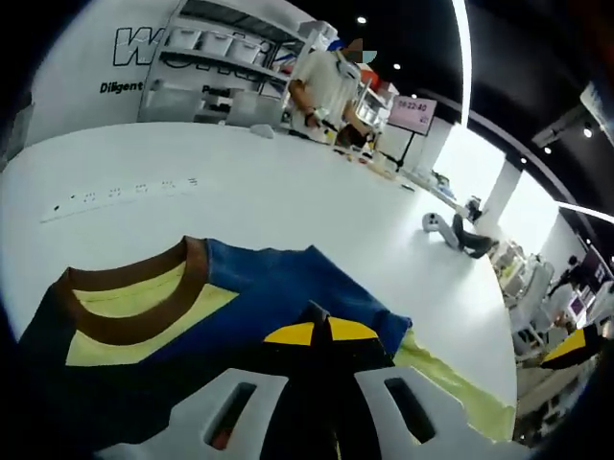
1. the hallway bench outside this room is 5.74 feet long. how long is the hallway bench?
5.74 feet
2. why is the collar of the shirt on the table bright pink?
the collar isn't pink, it's brown.
3. Estimate the true distance between the point at (x=323, y=164) and the point at (x=214, y=226). Use cm. Round it. Answer in a sentence.
As the crow flies, the point at (x=323, y=164) to the point at (x=214, y=226) is 52 cm.
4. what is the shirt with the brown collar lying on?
it's lying on the big white table.
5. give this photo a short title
gripper over a color-block shirt
6. Quick check: how far is the blue cloth at (x=278, y=287) from the point at (x=182, y=244) (cm)? Round it. Answer in a sentence.
The distance separating the blue cloth at (x=278, y=287) and the point at (x=182, y=244) is roughly 9 cm.
